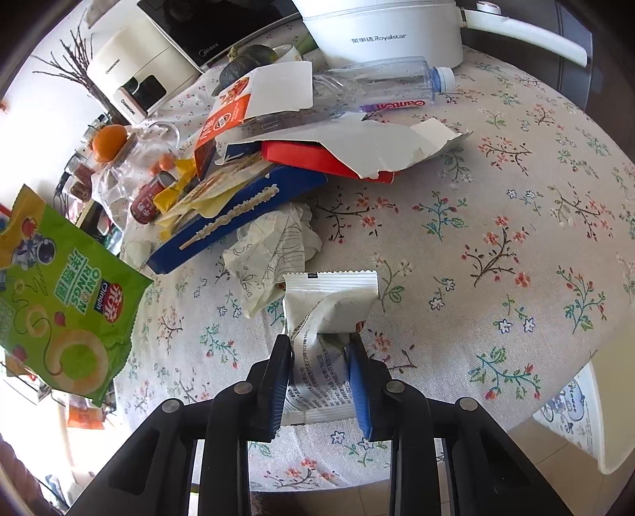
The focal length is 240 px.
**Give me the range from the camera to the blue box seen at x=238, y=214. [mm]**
162

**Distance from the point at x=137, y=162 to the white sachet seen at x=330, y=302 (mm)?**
581

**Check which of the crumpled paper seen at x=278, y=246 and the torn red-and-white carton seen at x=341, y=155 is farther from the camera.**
crumpled paper

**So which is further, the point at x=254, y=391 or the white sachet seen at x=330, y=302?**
white sachet seen at x=330, y=302

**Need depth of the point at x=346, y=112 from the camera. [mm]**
227

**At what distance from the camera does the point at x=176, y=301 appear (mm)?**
240

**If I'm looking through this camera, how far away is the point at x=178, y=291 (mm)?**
243

